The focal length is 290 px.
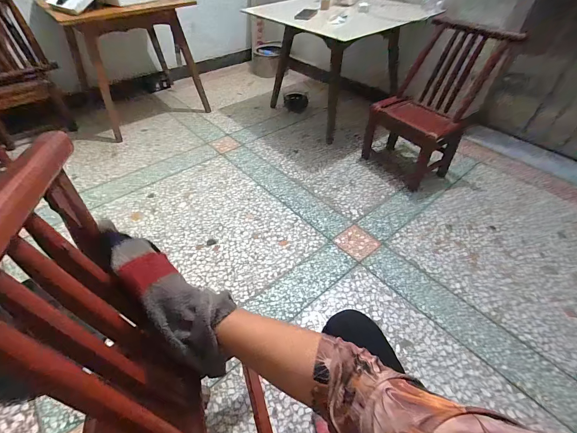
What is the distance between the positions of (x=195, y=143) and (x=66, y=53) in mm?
1009

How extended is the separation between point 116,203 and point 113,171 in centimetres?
31.7

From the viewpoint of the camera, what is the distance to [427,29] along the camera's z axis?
1.450 m

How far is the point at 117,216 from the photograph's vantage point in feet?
4.106

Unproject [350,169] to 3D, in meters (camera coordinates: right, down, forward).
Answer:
(0.318, -0.240, 1.491)

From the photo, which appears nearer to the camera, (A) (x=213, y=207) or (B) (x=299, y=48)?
(A) (x=213, y=207)

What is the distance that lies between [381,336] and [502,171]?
1.260 m

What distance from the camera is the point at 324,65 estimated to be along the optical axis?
2152 mm

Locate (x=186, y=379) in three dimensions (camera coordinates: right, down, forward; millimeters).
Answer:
(-150, 240, 420)

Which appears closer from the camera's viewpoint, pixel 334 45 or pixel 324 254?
pixel 324 254

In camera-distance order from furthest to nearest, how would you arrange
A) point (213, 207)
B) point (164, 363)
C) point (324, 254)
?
point (213, 207)
point (324, 254)
point (164, 363)

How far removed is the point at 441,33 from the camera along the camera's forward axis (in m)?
1.286

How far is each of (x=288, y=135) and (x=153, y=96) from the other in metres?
1.160

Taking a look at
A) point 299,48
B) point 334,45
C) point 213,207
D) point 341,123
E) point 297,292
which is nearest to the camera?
point 297,292

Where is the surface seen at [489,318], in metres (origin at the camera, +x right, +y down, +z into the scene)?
(0.680, 0.347, 1.002)

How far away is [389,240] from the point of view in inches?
47.71

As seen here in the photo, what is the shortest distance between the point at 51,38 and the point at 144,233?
1.454m

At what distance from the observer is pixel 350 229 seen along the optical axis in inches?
48.82

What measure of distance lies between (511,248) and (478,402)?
2.191 ft

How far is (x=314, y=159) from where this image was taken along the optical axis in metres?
1.586

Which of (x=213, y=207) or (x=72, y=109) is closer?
(x=213, y=207)

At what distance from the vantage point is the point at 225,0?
7.319 feet

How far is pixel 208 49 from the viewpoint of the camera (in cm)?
246.4
